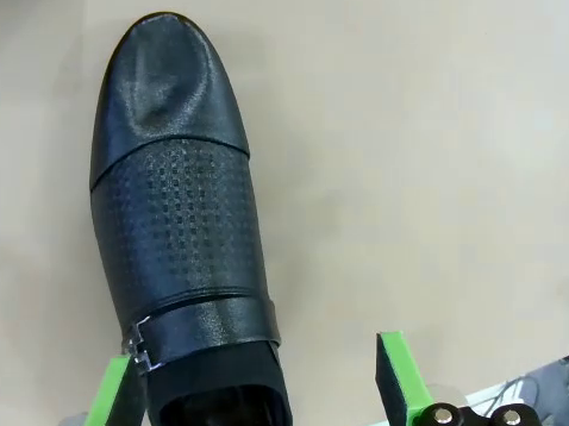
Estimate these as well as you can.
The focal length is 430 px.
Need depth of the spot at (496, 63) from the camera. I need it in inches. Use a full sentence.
The estimated depth of the spot at (496, 63) from the camera is 11.3in.
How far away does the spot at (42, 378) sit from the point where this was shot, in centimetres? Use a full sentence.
The estimated depth of the spot at (42, 378) from the camera is 24.5cm.
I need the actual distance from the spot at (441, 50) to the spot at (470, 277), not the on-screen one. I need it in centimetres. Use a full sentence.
The direct distance between the spot at (441, 50) and the spot at (470, 277) works out to 17.9cm.
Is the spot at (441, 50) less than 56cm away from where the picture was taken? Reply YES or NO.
YES
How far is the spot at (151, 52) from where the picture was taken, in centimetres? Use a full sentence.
The camera sees the spot at (151, 52) at a depth of 18.8cm.
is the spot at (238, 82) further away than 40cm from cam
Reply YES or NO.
NO
